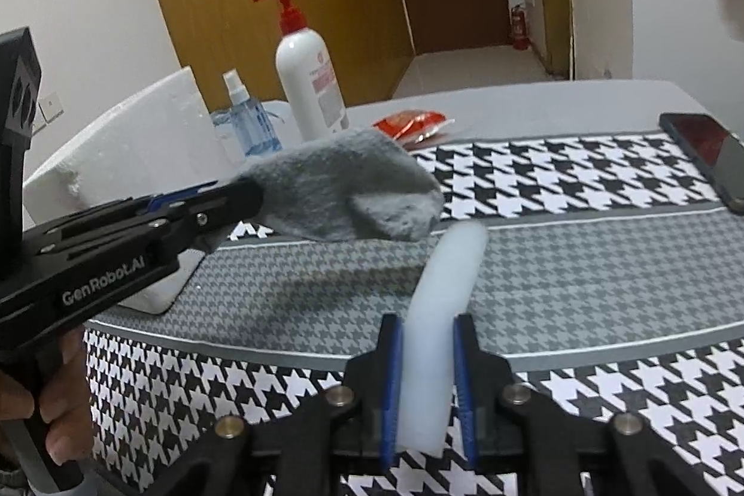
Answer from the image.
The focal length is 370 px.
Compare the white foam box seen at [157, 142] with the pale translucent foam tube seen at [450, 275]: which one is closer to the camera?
Of the white foam box seen at [157, 142] and the pale translucent foam tube seen at [450, 275], nearest the camera position is the pale translucent foam tube.
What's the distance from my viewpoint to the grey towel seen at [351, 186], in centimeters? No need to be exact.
From where the picture was taken, the grey towel seen at [351, 186] is about 18 centimeters away.
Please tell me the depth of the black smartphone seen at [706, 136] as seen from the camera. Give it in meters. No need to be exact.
In this image, the depth of the black smartphone seen at [706, 136] is roughly 0.29 meters.
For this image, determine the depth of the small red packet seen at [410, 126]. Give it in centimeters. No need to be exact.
From the lens, the small red packet seen at [410, 126] is about 37 centimeters away.
